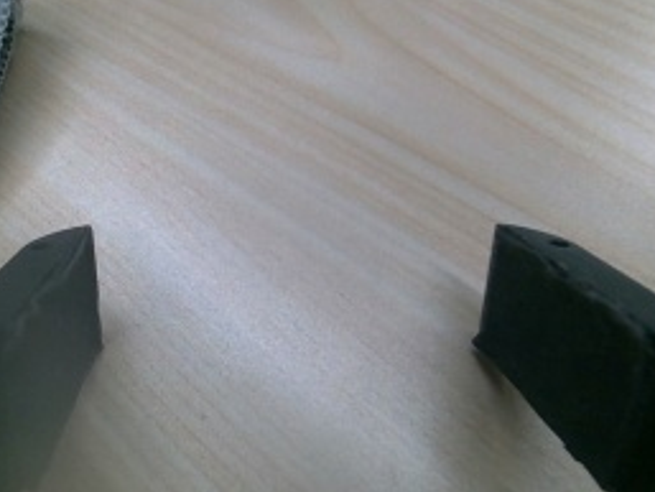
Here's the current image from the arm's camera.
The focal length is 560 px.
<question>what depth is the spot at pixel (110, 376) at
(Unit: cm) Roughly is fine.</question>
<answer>about 10 cm</answer>
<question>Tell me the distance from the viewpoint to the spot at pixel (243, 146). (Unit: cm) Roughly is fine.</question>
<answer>about 12 cm</answer>
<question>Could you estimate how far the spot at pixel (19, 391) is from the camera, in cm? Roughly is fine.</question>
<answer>about 6 cm</answer>
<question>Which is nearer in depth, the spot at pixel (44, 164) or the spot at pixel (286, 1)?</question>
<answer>the spot at pixel (44, 164)</answer>
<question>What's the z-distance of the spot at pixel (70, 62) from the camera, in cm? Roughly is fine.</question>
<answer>about 13 cm</answer>
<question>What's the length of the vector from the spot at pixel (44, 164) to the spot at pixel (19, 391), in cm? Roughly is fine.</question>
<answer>about 7 cm</answer>
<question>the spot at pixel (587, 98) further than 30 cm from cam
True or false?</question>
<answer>false</answer>
